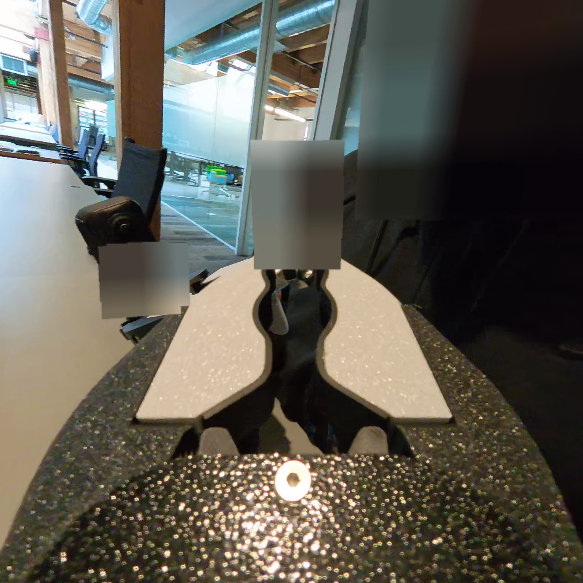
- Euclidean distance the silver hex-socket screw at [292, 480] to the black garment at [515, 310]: 21.9 cm
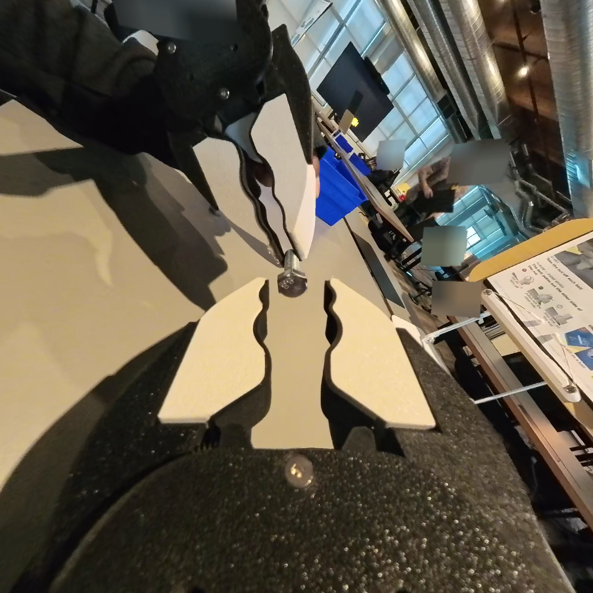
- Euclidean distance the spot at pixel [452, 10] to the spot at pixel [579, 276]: 537.1 cm
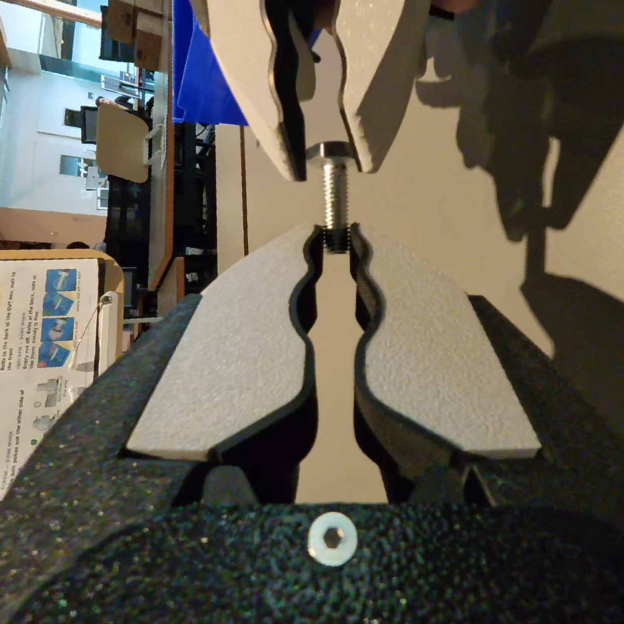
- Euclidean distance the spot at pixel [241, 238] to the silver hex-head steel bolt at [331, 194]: 45.6 cm
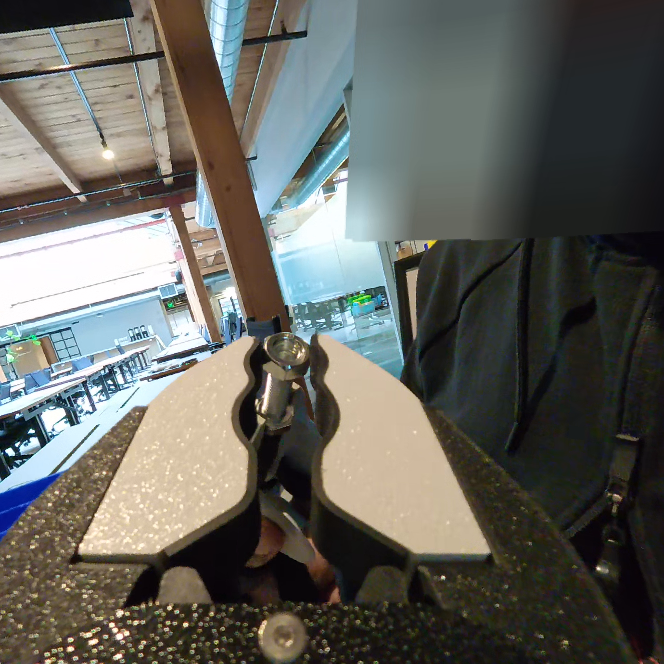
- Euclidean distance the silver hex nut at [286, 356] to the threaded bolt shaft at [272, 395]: 2.0 cm
